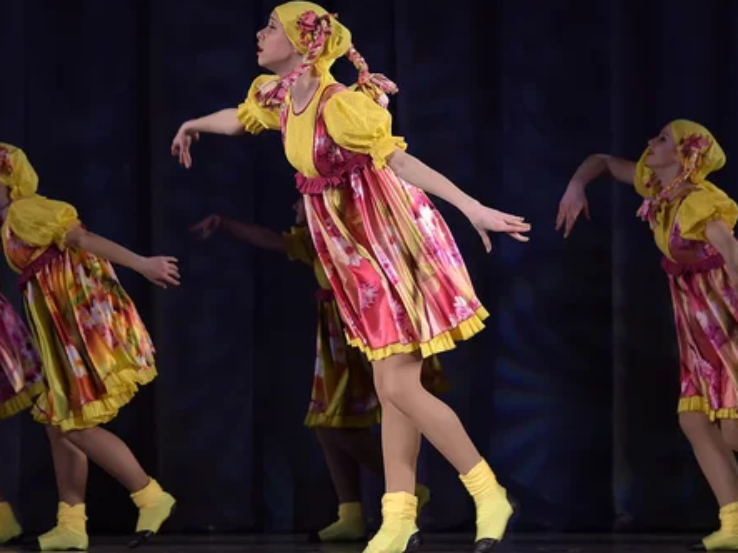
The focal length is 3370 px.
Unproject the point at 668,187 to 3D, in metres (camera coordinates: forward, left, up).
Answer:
(9.98, -0.89, 0.26)

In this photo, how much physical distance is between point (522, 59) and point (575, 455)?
4.57 feet

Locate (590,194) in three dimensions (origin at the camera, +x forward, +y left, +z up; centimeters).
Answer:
(1183, -78, 29)

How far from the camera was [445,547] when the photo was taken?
32.5 feet

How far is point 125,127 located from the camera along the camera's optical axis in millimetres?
12260

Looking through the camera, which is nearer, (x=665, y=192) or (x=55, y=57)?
(x=665, y=192)

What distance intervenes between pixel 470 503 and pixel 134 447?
127 centimetres

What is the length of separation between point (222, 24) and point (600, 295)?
1.68 metres

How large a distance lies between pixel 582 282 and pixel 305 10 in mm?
3530

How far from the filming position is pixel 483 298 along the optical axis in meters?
11.8

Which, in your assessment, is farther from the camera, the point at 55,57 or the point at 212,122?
the point at 55,57

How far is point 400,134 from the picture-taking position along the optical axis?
1175 centimetres

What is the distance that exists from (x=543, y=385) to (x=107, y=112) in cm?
195

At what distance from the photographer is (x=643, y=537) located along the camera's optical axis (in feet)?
35.8

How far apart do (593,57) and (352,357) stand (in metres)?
1.59

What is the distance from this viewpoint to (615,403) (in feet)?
37.5

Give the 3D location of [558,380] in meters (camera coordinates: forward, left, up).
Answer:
(11.64, -0.66, -0.36)

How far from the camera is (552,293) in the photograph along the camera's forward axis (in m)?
11.7

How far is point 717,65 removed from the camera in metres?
11.6

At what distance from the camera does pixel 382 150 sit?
26.3ft
